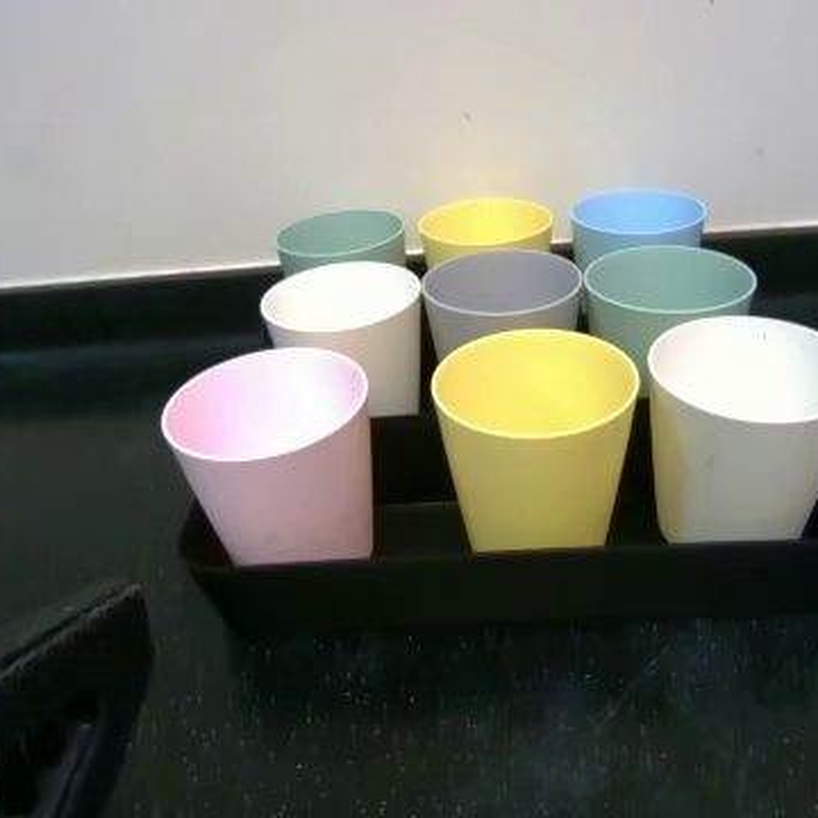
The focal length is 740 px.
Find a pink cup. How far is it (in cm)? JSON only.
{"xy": [266, 428], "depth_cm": 32.3}
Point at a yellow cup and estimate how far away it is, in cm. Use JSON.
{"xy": [535, 387], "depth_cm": 32.0}
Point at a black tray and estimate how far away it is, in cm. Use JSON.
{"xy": [423, 582], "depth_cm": 28.4}
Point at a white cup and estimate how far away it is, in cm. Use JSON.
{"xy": [757, 378], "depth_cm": 31.8}
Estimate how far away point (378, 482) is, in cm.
36.0
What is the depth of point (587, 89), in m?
0.482
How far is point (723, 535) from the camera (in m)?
0.294
